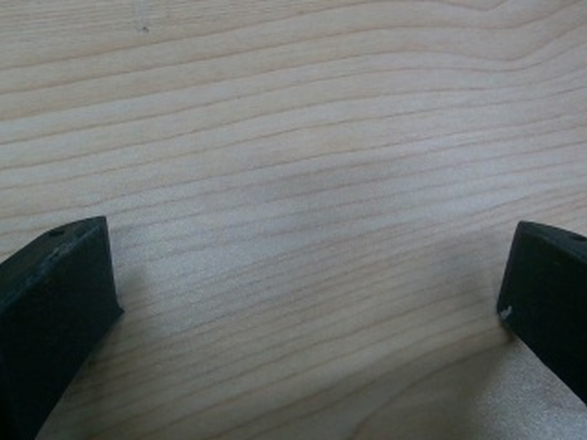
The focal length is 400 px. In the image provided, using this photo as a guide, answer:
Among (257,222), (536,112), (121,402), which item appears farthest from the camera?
(536,112)

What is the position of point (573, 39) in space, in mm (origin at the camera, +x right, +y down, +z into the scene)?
(95, -62, 141)

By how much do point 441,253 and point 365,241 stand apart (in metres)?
0.02

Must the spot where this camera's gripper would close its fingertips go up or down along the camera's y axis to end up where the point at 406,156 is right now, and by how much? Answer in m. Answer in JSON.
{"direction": "up", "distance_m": 0.026}

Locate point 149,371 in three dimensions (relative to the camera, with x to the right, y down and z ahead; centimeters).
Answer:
(-3.3, 3.4, 8.8)

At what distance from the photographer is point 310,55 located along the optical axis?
131 millimetres

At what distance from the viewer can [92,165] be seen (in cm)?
10.9

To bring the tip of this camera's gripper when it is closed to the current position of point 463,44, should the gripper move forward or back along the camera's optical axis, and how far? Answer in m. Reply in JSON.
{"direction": "forward", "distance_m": 0.023}

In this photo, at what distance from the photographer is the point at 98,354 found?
0.09 metres

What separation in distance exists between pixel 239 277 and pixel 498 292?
6.4cm

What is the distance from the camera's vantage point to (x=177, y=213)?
10.5 cm

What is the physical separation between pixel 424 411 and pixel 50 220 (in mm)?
103

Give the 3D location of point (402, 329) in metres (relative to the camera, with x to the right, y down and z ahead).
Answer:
(0.026, 0.026, 0.096)

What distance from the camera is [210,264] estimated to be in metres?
0.10

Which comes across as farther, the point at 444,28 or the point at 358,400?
the point at 444,28

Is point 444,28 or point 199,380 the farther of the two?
point 444,28

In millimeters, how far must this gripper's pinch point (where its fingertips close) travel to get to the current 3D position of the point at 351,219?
16

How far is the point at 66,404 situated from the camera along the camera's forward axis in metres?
0.08

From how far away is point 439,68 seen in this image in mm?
132

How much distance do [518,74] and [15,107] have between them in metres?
0.16

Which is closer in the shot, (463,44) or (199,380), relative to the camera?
(199,380)

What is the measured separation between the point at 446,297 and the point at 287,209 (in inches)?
1.79

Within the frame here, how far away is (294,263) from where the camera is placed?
3.98 inches

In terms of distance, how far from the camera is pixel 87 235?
0.240 feet

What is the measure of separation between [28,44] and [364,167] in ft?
0.39

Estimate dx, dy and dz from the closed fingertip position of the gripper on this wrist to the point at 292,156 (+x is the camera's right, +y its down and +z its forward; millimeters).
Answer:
(-3, -26, 0)

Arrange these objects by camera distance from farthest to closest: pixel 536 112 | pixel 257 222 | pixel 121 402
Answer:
1. pixel 536 112
2. pixel 257 222
3. pixel 121 402
